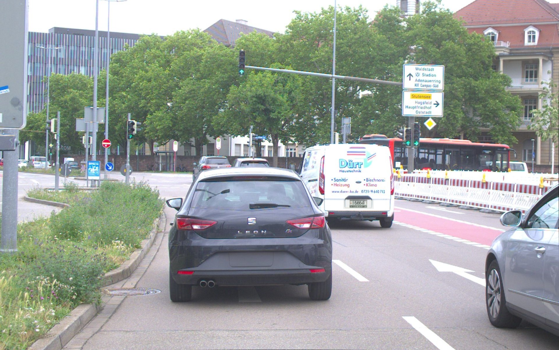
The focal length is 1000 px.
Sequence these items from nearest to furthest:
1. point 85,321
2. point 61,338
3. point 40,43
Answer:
1. point 61,338
2. point 85,321
3. point 40,43

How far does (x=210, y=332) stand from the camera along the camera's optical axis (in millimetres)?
8805

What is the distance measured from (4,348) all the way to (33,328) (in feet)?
1.70

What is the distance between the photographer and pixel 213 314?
9.89 meters

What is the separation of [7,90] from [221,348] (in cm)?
456

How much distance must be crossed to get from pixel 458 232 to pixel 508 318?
45.4ft

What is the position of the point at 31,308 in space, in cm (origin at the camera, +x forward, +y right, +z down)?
(833, -205, 113)

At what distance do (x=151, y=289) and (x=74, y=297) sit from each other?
254 centimetres

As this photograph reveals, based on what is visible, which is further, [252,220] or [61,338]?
[252,220]

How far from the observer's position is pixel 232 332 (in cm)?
889

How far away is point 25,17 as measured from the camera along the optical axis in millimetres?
10999

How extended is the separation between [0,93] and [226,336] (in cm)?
420

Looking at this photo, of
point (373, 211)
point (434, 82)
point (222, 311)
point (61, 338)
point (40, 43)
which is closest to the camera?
point (61, 338)

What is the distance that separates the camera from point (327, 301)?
10.1 metres

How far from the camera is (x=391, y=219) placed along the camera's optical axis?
2338 cm

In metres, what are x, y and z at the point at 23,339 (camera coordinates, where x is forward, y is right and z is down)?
(7.49, -1.91, 1.25)

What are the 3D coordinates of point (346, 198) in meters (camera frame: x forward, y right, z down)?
(22.49, 1.56, 0.61)

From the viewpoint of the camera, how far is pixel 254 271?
375 inches

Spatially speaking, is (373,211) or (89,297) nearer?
(89,297)

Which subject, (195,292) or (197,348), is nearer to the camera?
(197,348)

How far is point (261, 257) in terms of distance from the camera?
9525 millimetres

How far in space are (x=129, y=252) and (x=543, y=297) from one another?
8.20 metres

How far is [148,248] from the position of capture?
53.9 ft
